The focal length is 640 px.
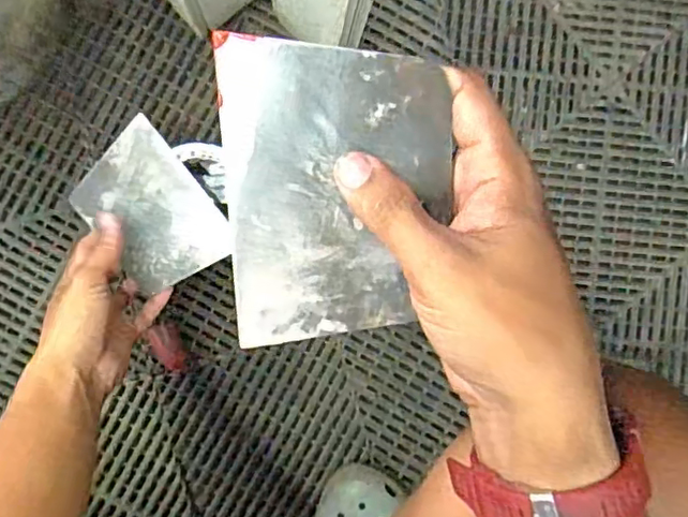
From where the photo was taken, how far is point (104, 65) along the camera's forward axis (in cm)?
67.1

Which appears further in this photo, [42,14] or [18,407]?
[42,14]

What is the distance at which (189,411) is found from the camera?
2.268ft

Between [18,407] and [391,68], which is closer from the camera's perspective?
[391,68]

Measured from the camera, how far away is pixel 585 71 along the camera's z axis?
0.709 metres

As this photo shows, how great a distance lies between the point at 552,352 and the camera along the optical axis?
0.780 ft

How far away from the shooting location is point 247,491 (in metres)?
0.704

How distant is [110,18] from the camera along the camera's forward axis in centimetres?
66.7

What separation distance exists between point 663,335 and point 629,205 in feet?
0.475

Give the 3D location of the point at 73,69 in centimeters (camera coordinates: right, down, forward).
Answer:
(-29.3, -20.4, 66.4)

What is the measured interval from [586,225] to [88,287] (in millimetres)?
520

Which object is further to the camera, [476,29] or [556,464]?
[476,29]

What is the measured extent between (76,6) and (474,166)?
57.1 cm

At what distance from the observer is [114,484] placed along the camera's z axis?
69.4cm

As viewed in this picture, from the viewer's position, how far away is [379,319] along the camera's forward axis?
303 mm

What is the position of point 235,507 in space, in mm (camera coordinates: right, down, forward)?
(-120, 270, 707)

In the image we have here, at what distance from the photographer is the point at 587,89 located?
0.711m

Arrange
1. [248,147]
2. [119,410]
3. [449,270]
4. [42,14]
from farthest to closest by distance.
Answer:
[119,410]
[42,14]
[248,147]
[449,270]

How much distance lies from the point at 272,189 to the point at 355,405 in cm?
46.5

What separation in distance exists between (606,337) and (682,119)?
250 millimetres

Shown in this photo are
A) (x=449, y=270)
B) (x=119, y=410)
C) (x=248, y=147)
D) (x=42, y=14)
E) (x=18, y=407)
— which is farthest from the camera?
(x=119, y=410)

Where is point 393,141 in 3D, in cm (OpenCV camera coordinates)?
(2.1, -5.1, 27.5)

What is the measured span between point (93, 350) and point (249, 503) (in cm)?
31.5
